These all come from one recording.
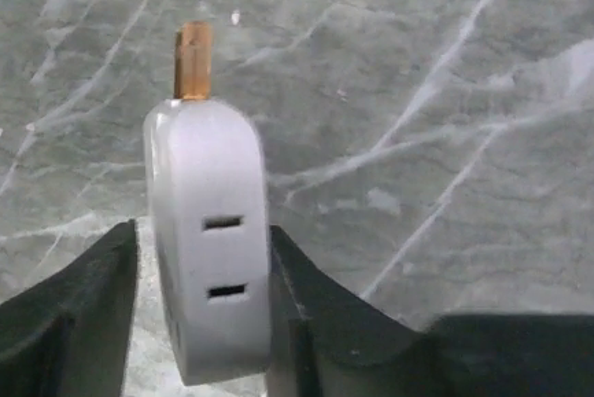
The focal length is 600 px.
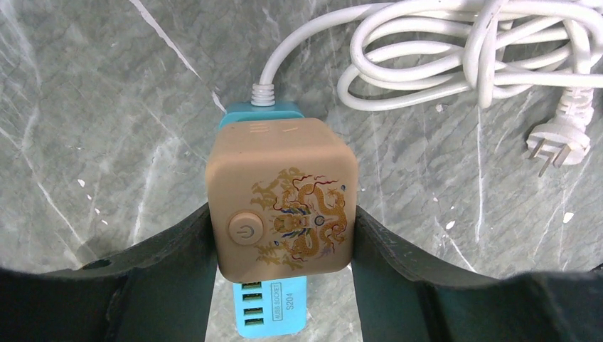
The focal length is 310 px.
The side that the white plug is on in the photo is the right.
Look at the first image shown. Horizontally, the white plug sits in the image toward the left.
